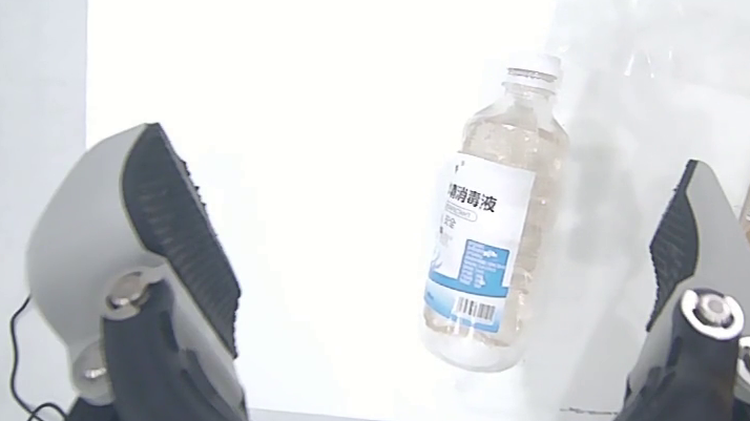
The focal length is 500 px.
<question>If you counted objects on each side of the photo's vertical midline, which side's count, right or left, would leave out the bottle located at x=499, y=211?</question>
<answer>Left.</answer>
<question>For a grab at the centre of this view, which way should the robot correct to get the bottle located at x=499, y=211, right or left?</question>
<answer>Right.</answer>
